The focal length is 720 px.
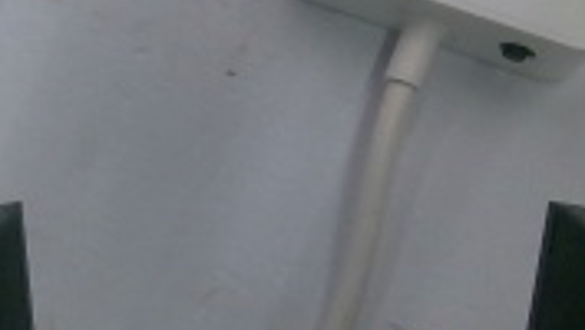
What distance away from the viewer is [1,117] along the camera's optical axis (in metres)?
0.214

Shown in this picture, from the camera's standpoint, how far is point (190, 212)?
0.682 ft

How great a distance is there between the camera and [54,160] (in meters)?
0.212

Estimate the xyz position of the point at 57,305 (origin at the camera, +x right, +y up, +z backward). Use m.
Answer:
(-0.070, -0.042, -0.206)

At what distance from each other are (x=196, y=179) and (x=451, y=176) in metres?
0.072

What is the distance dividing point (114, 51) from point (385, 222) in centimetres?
9.4

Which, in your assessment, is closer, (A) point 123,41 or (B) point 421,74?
(B) point 421,74

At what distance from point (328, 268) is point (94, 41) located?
0.319ft

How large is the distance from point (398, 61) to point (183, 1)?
0.219ft

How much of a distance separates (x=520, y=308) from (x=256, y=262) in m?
0.074

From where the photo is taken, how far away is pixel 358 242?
0.200 m

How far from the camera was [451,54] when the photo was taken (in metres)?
0.210

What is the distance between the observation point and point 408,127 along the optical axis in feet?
0.682

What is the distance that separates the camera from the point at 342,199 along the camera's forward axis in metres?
0.206

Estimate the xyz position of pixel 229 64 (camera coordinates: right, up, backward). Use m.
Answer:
(-0.019, 0.029, -0.213)

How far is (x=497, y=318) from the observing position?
0.656ft

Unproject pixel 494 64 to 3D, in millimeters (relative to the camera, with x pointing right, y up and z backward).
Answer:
(54, 27, -207)

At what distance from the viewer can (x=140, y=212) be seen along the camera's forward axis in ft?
0.684

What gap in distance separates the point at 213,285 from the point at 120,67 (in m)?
0.071
